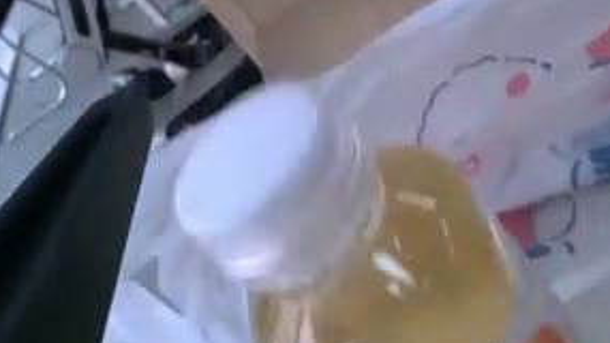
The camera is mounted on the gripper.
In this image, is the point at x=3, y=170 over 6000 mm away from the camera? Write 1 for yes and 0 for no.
0
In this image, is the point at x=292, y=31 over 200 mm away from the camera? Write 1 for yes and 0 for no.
1
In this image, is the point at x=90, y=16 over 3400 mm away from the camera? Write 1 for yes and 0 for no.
0
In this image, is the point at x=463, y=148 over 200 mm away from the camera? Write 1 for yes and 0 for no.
1
